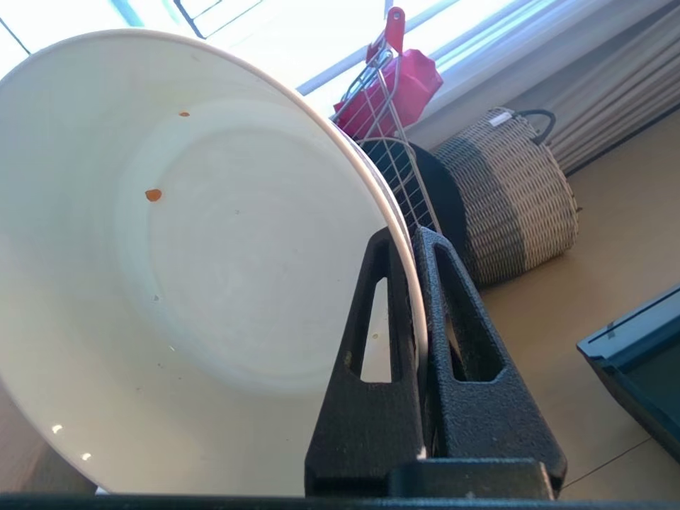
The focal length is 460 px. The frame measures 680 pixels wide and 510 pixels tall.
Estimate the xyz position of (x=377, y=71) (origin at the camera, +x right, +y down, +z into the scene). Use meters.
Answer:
(0.077, -0.367, 0.906)

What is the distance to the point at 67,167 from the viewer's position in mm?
126

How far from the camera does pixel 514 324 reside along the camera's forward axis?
1.01 m

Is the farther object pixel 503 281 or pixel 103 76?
pixel 503 281

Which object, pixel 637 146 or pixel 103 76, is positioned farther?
pixel 637 146

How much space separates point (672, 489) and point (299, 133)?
0.78 meters

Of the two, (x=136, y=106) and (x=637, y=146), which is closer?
(x=136, y=106)

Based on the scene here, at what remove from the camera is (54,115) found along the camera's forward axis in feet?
0.36

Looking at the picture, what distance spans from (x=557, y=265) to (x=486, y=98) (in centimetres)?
46.1

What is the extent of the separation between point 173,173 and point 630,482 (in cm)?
78.8

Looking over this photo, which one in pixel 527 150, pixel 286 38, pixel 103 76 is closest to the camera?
pixel 103 76

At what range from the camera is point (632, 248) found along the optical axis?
38.34 inches

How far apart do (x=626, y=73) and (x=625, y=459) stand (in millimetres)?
964

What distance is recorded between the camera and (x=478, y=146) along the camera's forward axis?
41.78 inches

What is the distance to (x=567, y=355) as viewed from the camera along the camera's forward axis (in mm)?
870

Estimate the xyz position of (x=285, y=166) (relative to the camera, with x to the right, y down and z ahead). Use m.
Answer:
(-0.015, -0.025, 0.129)

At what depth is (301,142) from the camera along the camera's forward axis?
4.78 inches

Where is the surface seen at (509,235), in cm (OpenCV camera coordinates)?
(39.5, -4.5, 102.9)

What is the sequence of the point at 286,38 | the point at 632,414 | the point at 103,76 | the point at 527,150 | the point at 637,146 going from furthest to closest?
the point at 286,38
the point at 637,146
the point at 527,150
the point at 632,414
the point at 103,76

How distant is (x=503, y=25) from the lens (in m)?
1.19

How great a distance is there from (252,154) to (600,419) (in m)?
0.83

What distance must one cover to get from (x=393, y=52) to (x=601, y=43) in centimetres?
59.0

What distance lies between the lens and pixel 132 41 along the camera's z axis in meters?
0.10
